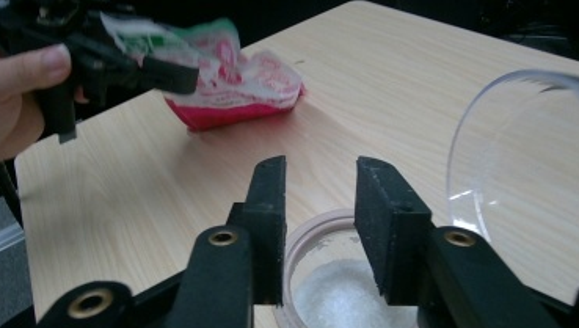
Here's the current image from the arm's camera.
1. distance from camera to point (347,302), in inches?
6.5 in
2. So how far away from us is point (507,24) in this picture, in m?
1.562 m
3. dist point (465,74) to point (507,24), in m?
1.501 m
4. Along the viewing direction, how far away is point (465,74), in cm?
41.2 cm
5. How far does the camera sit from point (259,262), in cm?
7.7 cm
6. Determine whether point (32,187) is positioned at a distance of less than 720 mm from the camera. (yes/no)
yes
